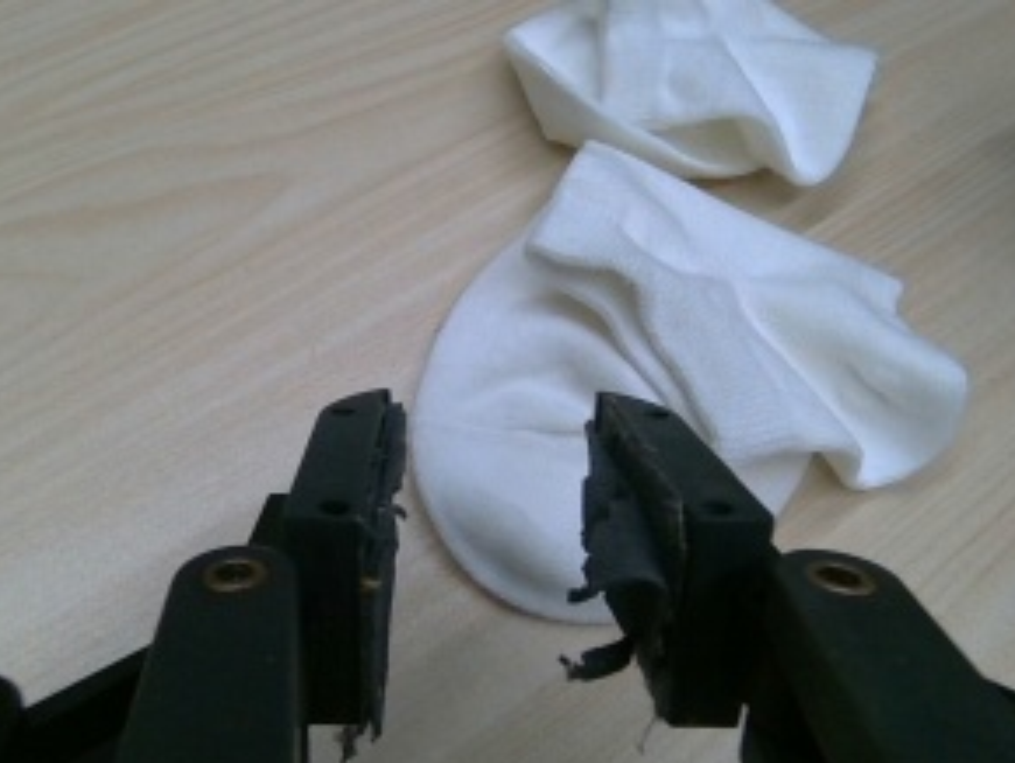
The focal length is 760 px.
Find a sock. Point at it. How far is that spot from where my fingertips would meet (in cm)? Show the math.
Where the fingertips would meet: at (499, 463), depth ≈ 11.2 cm
Sock: at (701, 82), depth ≈ 18.8 cm
Forward = object depth - fingertip depth = 18.8 - 11.2 = 7.6 cm
Right of the fingertips ≈ 5.8 cm
Down from the fingertips ≈ -9.1 cm
Straight-line distance = sqrt(forward^2 + right^2 + down^2) = sqrt(7.6^2 + 5.8^2 + (-9.1)^2) = 13.2 cm
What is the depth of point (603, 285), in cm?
16.1
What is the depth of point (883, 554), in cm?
14.6
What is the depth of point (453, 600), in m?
0.136
